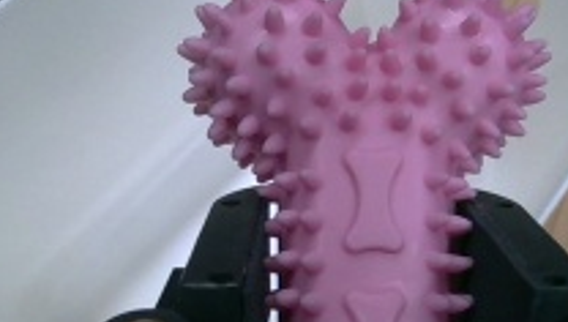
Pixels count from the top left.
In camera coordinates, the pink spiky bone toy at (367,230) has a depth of 2.9 inches.
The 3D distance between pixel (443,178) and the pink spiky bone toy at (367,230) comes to 0.5 inches.
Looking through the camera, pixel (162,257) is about 12.2 inches away.
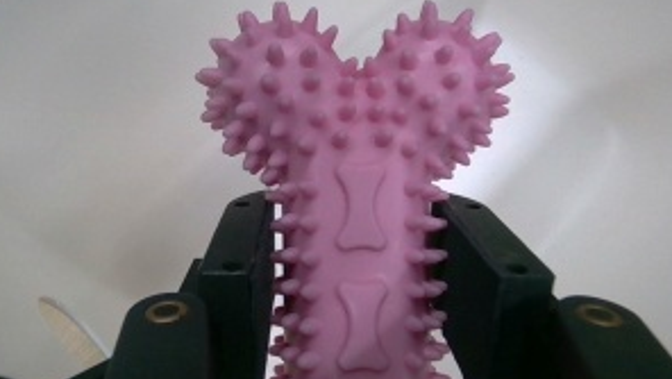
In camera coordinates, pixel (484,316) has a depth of 2.9 inches.
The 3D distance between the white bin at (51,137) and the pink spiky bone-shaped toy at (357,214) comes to 5.0 inches.
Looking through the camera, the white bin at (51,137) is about 6.2 inches away.
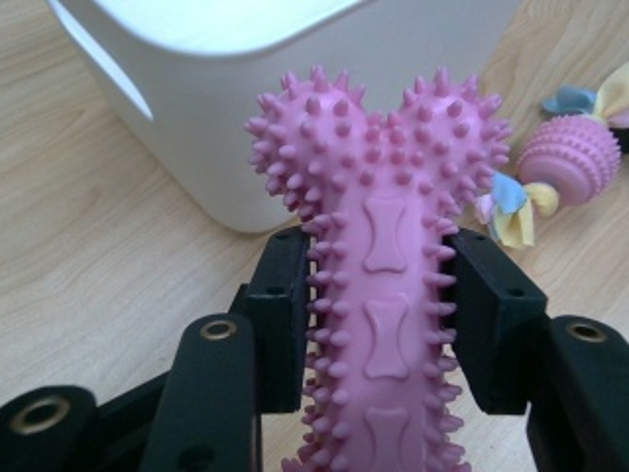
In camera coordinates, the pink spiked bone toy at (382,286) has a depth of 2.9 inches.
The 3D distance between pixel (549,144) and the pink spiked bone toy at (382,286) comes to 9.0 inches.
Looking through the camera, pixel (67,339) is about 9.2 inches away.
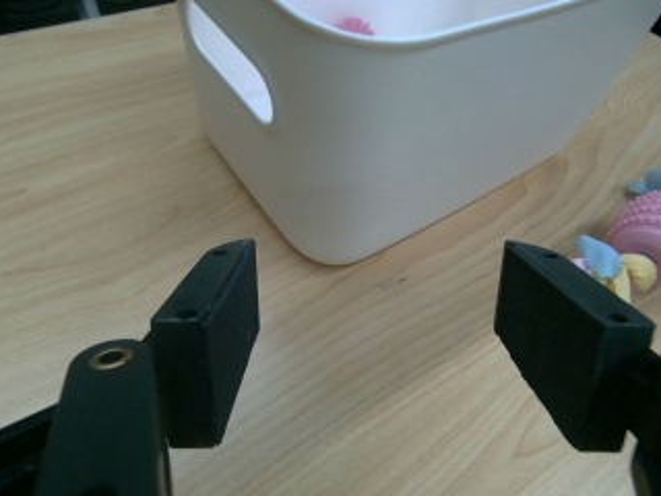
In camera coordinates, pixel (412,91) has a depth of 6.5 inches.
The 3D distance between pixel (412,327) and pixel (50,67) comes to 13.1 inches.
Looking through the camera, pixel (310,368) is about 9.0 inches away.
